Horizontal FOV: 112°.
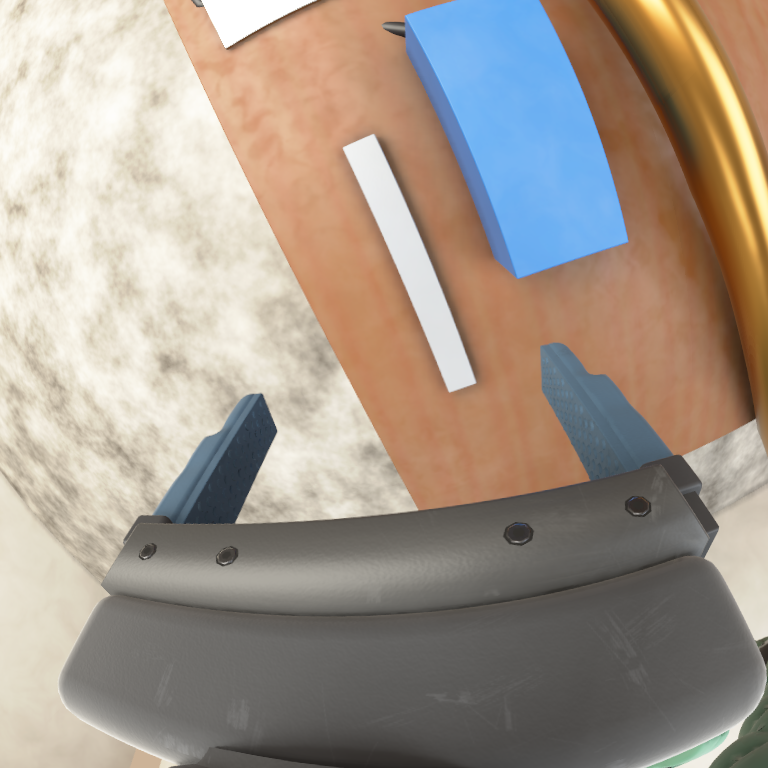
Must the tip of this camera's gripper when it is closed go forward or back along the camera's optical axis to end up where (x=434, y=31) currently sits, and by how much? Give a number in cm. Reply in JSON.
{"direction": "forward", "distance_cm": 9.6}

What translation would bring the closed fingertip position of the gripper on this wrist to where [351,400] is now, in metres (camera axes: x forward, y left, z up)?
(1.440, 0.139, -0.064)

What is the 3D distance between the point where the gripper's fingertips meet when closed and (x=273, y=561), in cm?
10.0

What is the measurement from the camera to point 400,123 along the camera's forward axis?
38.3 cm

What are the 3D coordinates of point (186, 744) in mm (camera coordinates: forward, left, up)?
(31, 26, -47)

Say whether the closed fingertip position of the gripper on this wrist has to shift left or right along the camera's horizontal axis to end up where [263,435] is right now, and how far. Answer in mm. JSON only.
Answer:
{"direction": "left", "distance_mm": 54}

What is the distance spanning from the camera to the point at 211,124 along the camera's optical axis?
1.092 metres

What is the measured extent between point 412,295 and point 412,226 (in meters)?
0.084

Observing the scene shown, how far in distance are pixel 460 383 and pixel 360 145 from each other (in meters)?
0.324

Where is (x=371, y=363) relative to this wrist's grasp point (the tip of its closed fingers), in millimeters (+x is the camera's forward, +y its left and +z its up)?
(379, 23, 31)

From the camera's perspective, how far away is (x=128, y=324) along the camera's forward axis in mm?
1484

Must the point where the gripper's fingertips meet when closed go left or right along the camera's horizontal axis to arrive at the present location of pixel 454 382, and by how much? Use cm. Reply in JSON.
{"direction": "right", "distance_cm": 8.7}

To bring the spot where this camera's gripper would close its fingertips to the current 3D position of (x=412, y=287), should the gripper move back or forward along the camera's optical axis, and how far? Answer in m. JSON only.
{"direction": "forward", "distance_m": 0.308}

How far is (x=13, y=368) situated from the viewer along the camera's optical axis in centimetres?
165.5

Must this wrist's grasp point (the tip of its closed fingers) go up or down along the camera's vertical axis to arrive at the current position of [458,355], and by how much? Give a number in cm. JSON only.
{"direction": "up", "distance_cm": 3.9}

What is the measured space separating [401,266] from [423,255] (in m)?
0.029

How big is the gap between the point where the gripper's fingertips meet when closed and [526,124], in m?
0.298

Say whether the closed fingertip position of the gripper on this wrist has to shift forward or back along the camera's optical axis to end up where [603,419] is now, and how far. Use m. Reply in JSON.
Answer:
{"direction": "back", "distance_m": 0.059}

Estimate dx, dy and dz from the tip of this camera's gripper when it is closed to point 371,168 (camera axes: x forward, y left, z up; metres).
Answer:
(0.243, 0.020, 0.245)

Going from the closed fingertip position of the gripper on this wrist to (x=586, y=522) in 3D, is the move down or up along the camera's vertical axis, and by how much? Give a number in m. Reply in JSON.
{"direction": "down", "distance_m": 0.019}
